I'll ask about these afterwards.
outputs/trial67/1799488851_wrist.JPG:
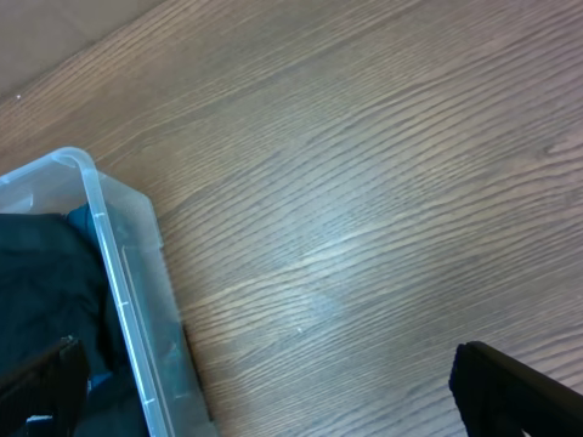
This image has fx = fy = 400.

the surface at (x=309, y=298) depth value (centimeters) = 42.9
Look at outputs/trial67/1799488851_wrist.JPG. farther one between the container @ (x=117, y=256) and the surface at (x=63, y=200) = surface at (x=63, y=200)
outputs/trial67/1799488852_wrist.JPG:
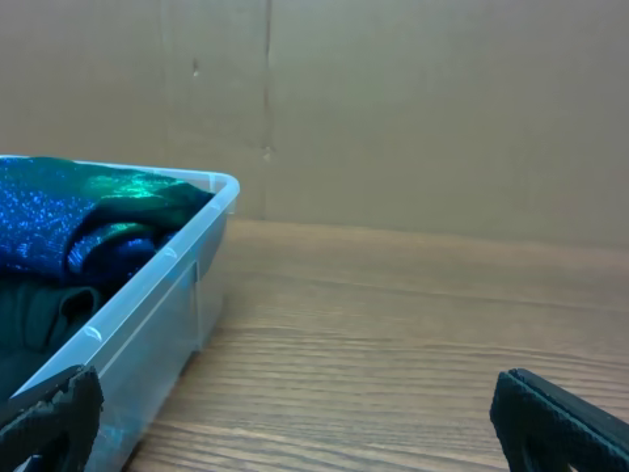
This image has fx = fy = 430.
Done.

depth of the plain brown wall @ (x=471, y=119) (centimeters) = 57.9
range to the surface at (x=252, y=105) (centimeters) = 58.8
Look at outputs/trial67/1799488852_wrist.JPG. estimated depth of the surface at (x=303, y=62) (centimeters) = 56.2
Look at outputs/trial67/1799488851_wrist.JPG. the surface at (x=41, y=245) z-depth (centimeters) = 36.4
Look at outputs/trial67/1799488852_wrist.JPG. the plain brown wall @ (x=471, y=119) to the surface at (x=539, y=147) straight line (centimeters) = 10.2
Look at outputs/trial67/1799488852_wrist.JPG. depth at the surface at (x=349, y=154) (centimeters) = 60.7
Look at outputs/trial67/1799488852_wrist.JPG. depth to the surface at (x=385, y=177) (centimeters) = 61.6
